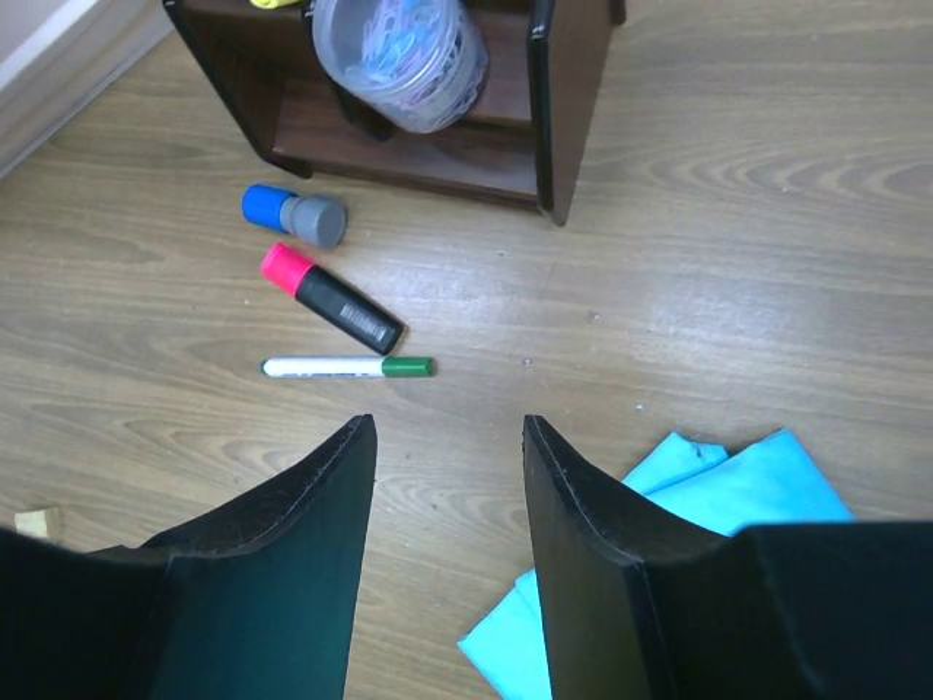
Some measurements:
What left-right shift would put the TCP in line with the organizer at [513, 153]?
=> Right 3cm
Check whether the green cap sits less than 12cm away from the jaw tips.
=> No
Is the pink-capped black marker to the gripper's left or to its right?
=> Left
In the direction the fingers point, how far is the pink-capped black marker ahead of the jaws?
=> 20cm
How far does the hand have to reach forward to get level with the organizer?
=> 19cm
